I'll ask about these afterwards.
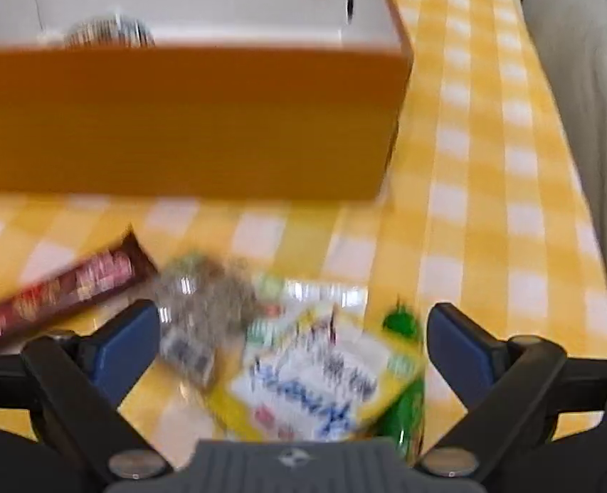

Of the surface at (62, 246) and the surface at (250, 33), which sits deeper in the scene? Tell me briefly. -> The surface at (250, 33) is the farther one.
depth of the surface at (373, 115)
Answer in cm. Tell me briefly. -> I'd say 28.5 cm.
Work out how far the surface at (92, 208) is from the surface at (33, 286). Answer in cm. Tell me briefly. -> The distance is about 7.3 cm.
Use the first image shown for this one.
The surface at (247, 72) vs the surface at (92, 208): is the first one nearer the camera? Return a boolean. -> true
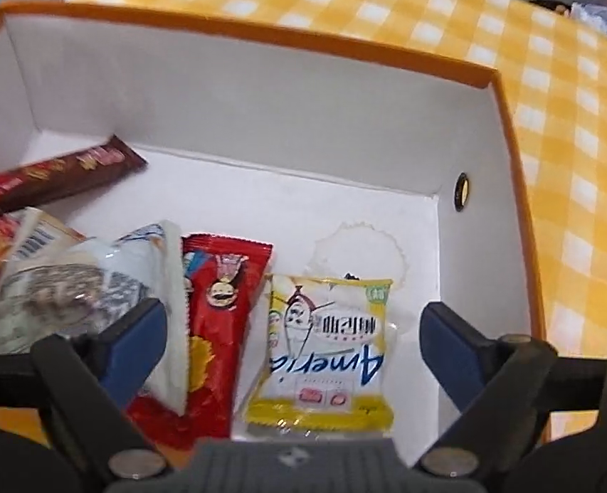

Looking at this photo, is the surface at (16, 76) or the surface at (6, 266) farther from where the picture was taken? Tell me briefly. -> The surface at (16, 76) is further away.
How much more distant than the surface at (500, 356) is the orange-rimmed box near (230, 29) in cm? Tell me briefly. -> Close to 16.5 cm.
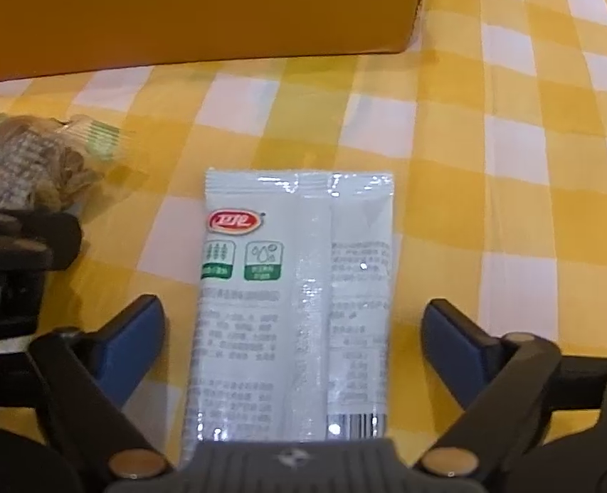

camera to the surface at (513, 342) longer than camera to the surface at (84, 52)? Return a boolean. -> false
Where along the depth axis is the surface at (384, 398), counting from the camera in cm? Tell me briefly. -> The depth is 14.3 cm.
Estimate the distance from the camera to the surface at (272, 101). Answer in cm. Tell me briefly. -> Looks like 20.6 cm.
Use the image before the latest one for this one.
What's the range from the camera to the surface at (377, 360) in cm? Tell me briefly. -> 25.5 cm from the camera.
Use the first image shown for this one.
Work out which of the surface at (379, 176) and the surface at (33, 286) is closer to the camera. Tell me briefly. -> The surface at (33, 286) is closer to the camera.
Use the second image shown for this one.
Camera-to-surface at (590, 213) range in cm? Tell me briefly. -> I'd estimate 37.1 cm.
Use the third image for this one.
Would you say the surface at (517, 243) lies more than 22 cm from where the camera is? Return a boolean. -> false
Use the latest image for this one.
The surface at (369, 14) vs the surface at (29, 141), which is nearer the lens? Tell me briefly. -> The surface at (29, 141) is closest.
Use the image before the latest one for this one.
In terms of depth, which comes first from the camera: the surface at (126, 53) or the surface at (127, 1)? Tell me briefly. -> It looks like the surface at (126, 53) is nearer.
